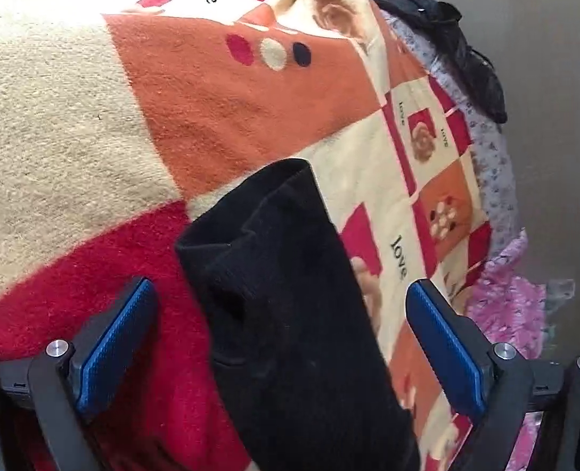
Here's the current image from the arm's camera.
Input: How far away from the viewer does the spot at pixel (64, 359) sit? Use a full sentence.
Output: The distance between the lens and the spot at pixel (64, 359) is 0.067 meters.
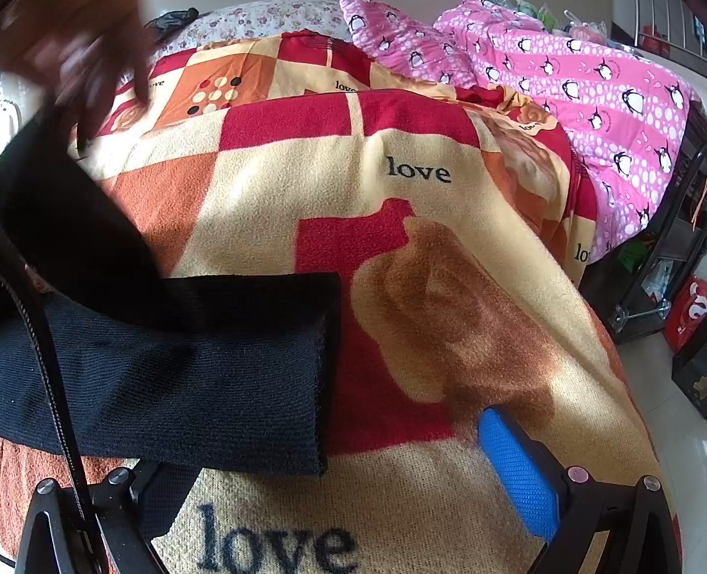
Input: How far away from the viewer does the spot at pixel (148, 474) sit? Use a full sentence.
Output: The distance between the lens and the spot at pixel (148, 474) is 0.060 meters.
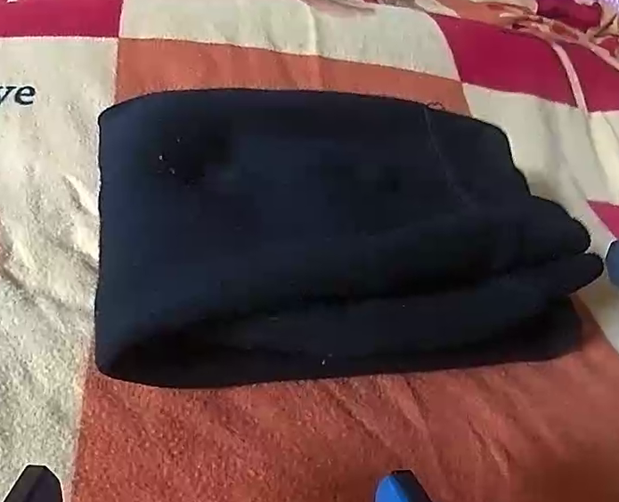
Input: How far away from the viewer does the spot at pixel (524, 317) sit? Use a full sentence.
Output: The distance between the lens and the spot at pixel (524, 317) is 0.199 meters.
